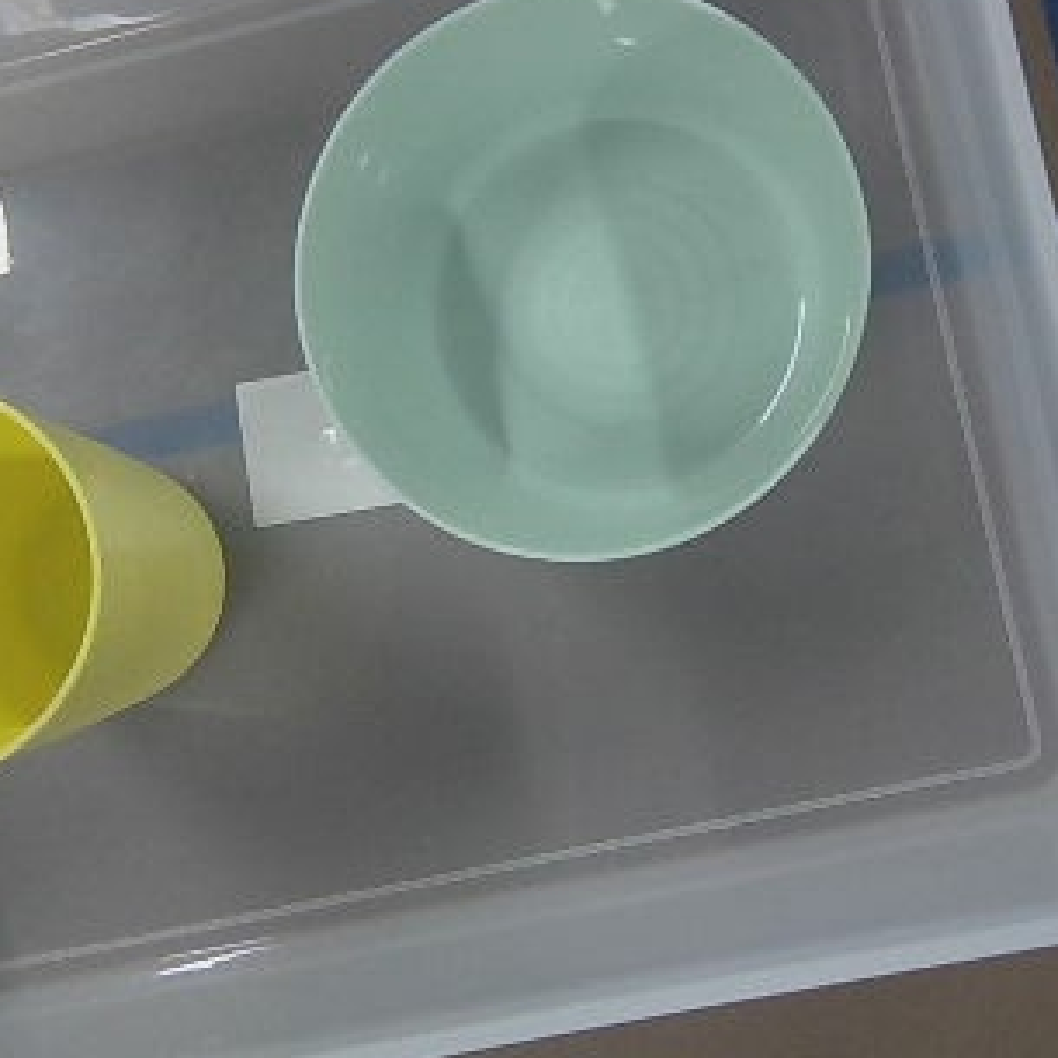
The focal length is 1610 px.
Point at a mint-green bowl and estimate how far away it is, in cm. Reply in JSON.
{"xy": [584, 234], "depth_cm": 37.6}
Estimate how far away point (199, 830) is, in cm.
38.0
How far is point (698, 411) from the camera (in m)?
0.37
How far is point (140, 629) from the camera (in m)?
0.33
